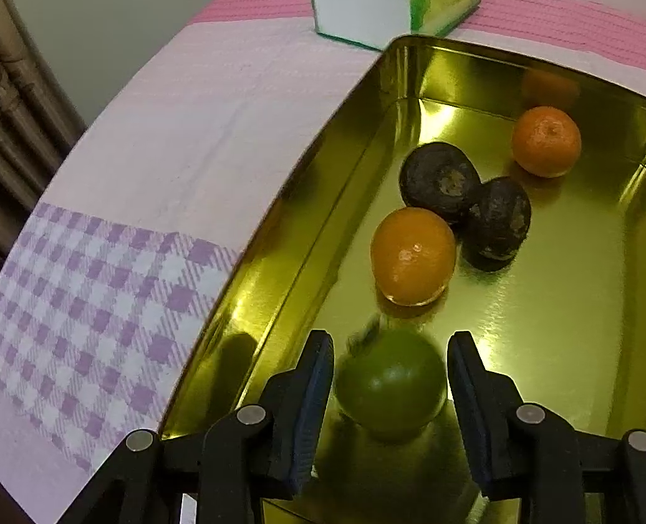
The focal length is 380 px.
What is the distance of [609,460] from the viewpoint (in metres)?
0.057

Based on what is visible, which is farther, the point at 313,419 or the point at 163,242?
the point at 163,242

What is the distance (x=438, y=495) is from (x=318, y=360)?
0.255ft

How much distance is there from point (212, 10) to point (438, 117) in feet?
1.089

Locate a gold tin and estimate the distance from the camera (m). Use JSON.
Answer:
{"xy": [293, 207], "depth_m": 0.150}

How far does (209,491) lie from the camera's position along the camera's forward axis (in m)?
0.060

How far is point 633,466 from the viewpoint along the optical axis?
49 mm

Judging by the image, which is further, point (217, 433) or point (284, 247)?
point (284, 247)

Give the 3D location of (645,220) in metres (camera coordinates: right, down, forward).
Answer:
(0.174, -0.021, 0.155)

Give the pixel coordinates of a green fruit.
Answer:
(393, 384)

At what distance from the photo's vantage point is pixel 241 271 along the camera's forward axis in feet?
0.421

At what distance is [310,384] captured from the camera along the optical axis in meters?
0.096

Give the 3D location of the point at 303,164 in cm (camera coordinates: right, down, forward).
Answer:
(-0.8, -3.8, 14.7)

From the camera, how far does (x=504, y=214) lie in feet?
0.469

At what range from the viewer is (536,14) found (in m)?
0.275

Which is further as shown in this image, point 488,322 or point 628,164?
point 628,164

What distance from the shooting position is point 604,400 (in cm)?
12.3

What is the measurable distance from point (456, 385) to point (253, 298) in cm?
7.9

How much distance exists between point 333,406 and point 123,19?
0.746 metres
